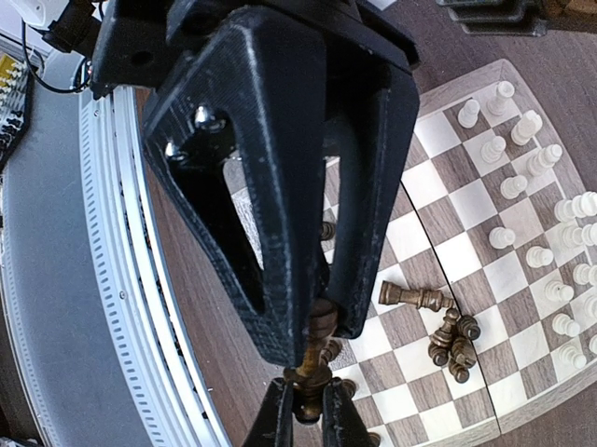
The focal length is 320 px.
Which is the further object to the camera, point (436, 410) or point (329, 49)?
point (436, 410)

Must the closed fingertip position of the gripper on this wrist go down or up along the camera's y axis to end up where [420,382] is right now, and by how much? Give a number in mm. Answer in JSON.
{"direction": "down", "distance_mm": 71}

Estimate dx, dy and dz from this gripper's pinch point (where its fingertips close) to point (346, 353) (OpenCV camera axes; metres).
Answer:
(0.033, 0.050, 0.142)

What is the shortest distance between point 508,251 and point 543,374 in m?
0.11

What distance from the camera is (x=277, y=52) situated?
5.1 centimetres

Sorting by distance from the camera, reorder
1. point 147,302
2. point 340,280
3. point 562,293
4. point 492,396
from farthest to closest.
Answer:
1. point 147,302
2. point 492,396
3. point 562,293
4. point 340,280

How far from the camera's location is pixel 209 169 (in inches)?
3.58

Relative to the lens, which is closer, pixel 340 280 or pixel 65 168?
pixel 340 280

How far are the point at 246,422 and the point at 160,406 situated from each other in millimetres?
119

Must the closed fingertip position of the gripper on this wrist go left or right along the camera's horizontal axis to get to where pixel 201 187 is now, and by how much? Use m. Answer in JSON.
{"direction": "left", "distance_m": 0.031}

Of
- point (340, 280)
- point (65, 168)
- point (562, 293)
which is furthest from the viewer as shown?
point (65, 168)

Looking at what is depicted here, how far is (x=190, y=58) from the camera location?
6.0 cm

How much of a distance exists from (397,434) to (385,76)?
261mm

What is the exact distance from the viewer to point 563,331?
0.551 ft

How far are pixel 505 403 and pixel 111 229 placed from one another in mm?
462

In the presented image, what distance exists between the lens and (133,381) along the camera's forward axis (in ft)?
1.07

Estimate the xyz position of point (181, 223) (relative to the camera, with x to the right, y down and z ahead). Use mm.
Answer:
(-130, 2, 323)

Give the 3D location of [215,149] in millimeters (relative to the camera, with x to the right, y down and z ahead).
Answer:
(-23, -19, 80)

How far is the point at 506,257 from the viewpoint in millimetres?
203

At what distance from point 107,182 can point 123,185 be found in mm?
33

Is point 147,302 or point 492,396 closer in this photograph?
point 492,396

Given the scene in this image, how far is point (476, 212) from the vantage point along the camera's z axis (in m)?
0.21

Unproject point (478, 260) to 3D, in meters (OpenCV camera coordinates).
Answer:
(0.130, 0.029, 0.210)

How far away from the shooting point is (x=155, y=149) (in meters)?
0.09

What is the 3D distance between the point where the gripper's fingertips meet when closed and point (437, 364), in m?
0.14

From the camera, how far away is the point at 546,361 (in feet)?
0.60

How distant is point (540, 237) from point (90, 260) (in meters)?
0.51
